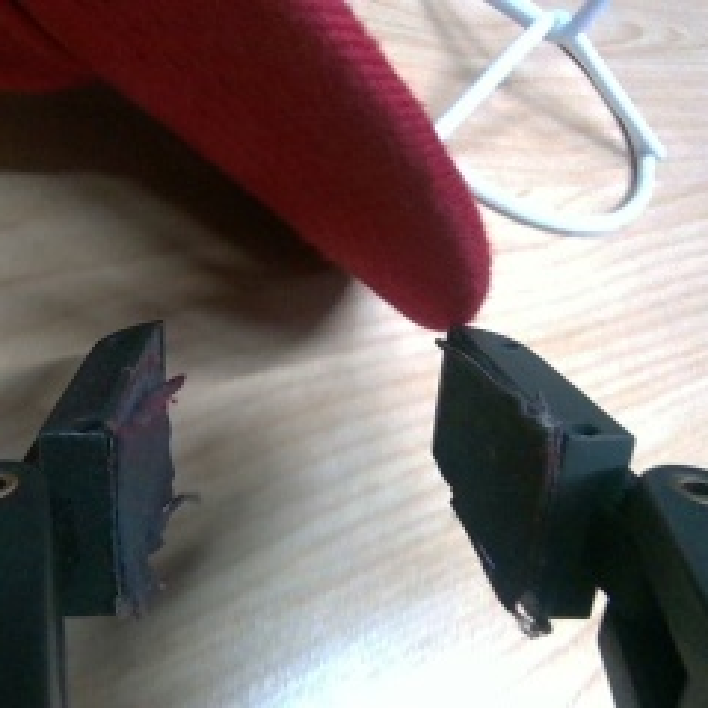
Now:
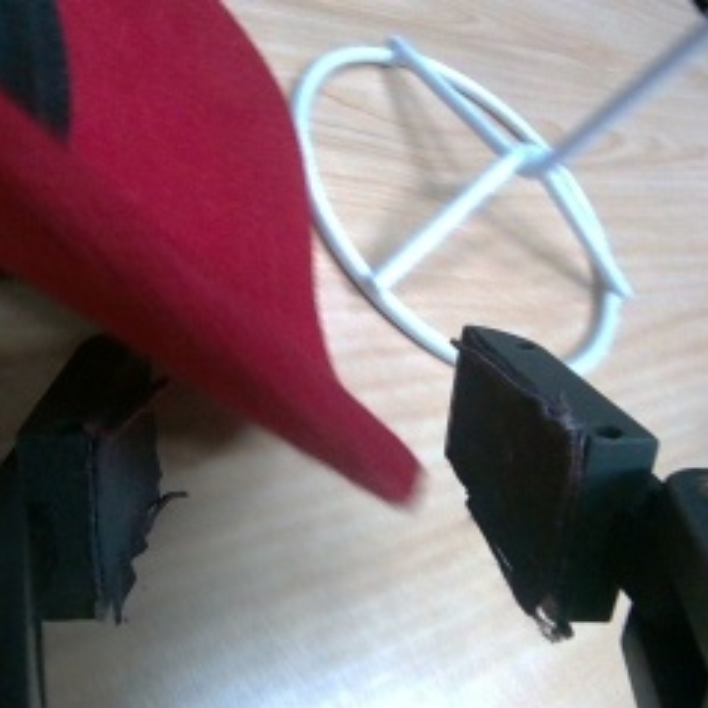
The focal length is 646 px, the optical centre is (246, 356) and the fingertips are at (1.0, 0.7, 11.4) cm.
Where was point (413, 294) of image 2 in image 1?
[459, 157]
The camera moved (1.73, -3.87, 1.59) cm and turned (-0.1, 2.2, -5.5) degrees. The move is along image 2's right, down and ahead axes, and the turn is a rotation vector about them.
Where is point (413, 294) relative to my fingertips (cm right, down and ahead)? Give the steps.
Match in image 1: (459, 157)
Lens distortion: small
With the camera's turn undone = (459, 157) rotated by (0.1, -2.2, 5.5) degrees = (450, 178)
Parallax in y = 178 − 294 = -116 px
Pixels from centre = 178 − 356 = -178 px
Depth = (focal length × move down − pixels from centre × move ahead) / parallax = (646 × (-3.87) − (-178) × 1.59) / (-116) = (-2500.02 − (-283.02)) / (-116) = -2217 / (-116) = 19.1 cm
Right of the camera = (x − centre x) × depth / focal length = (413 − 246) × 19.1 / 646 = 4.9 cm
Down from the camera = (y − centre y) × depth / focal length = (294 − 356) × 19.1 / 646 = -1.8 cm
Offset = (right, down, depth) − fingertips = (4.9, -1.8, 19.1) − (1.0, 0.7, 11.4) = (3.9, -2.5, 7.7) cm
Would closing now pinch that exact spot? no
